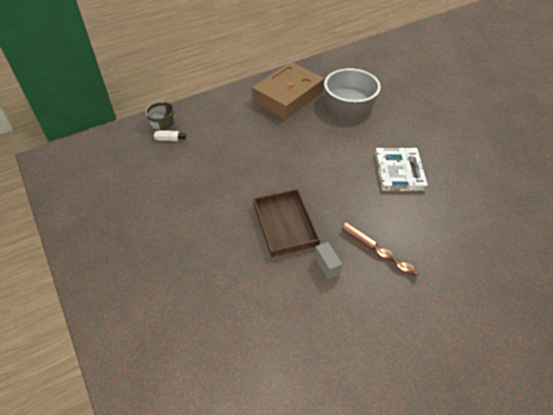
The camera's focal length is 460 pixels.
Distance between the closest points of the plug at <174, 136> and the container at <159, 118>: 1.2 cm
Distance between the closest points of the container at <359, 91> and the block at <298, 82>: 0.9 cm
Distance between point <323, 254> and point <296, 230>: 6.6 cm
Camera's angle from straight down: 40°
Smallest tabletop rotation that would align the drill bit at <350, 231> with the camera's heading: 47°
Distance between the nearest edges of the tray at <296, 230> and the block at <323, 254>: 1.3 cm
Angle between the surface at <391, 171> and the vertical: 90°
